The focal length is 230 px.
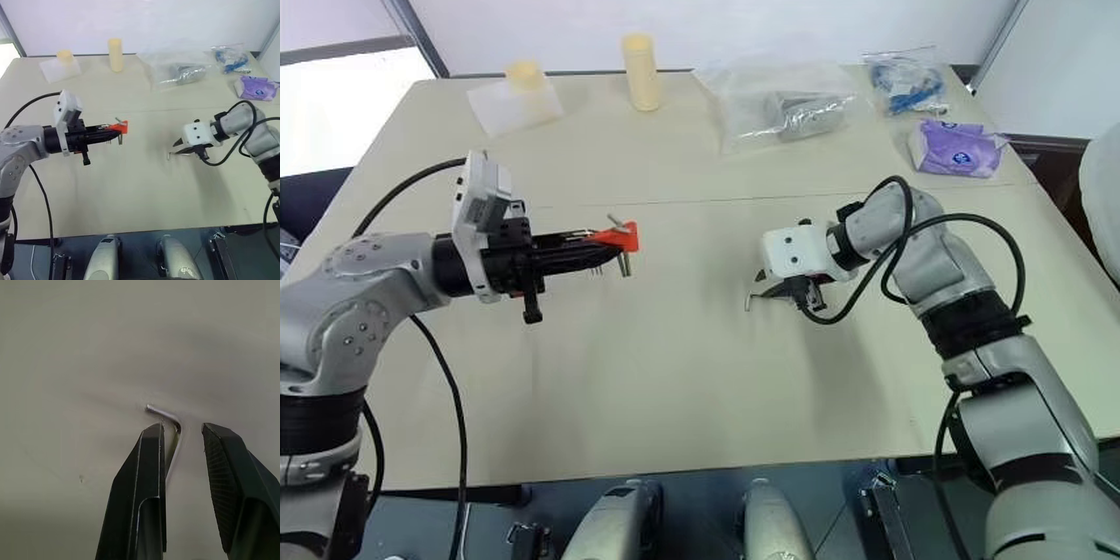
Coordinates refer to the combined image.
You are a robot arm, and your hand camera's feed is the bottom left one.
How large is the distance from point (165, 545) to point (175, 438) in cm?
7.8

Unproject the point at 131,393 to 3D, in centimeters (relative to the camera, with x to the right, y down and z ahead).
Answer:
(-0.5, -1.7, 14.8)

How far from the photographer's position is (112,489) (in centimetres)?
6.4

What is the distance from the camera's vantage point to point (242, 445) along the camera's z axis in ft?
0.234

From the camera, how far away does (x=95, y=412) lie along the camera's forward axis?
14.2 centimetres

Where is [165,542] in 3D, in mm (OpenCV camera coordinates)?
(8, 37, 69)

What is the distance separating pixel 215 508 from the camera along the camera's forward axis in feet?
0.250

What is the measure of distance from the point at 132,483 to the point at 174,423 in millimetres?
87

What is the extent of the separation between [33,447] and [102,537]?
9.6cm

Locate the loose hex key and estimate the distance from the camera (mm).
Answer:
(178, 442), 140 mm

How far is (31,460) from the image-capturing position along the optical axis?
5.22 inches

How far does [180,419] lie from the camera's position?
0.147 meters

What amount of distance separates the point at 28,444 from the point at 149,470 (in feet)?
0.313

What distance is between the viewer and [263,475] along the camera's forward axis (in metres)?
0.063

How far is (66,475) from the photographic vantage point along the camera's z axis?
0.133m
